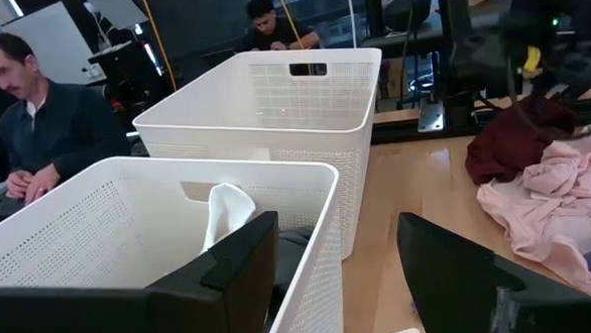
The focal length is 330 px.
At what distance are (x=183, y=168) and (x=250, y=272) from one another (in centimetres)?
29.6

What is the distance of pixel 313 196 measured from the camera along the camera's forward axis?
30.3cm

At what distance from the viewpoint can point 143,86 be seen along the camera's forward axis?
2.184 metres

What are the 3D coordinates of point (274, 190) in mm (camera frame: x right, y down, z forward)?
(-20, 23, 318)

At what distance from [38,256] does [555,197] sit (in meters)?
0.614

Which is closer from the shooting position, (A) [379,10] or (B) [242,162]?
(B) [242,162]

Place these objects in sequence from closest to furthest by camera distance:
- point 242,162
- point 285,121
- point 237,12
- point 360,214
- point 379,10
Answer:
point 242,162
point 360,214
point 285,121
point 379,10
point 237,12

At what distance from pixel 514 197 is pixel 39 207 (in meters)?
0.599

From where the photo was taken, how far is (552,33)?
41.3 cm

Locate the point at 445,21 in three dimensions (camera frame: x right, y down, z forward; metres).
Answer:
(0.273, -0.263, 0.592)

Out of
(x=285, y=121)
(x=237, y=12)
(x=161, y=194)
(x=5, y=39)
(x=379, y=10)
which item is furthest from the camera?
(x=237, y=12)

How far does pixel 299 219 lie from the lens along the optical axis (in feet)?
1.061

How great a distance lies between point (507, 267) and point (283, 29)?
272.5 cm

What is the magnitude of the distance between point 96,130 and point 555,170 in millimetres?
1566

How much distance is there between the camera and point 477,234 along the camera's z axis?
44.4cm

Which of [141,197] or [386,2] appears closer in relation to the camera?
[141,197]

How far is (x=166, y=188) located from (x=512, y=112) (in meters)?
0.536

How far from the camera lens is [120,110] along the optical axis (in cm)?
225.3

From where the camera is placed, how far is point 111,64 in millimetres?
2173

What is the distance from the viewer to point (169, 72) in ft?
7.280

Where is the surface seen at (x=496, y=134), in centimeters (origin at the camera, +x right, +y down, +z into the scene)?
(32.6, -5.1, 52.3)

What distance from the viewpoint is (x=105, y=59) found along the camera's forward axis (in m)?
2.174

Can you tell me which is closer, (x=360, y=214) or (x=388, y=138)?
(x=360, y=214)
